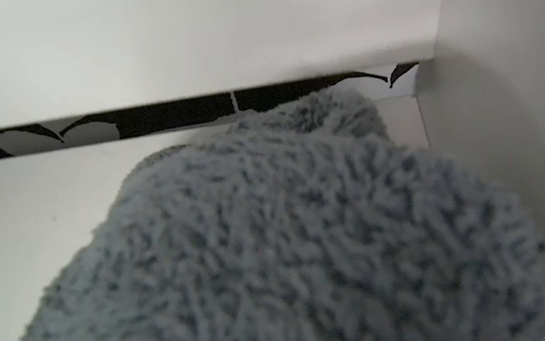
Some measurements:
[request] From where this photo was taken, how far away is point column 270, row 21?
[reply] 106mm
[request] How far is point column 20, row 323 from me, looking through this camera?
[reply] 130mm
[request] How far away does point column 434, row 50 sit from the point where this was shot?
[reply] 111mm
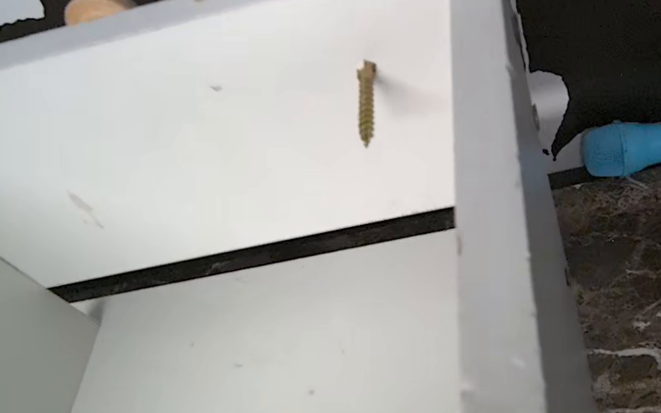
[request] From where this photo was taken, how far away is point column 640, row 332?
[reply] 391mm
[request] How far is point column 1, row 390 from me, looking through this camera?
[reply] 236mm
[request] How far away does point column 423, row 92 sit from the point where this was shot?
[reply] 160mm
